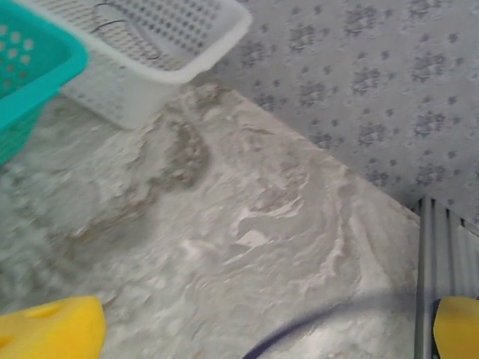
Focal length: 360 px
jaw tip to the teal basket at [20, 58] distance:
30 cm
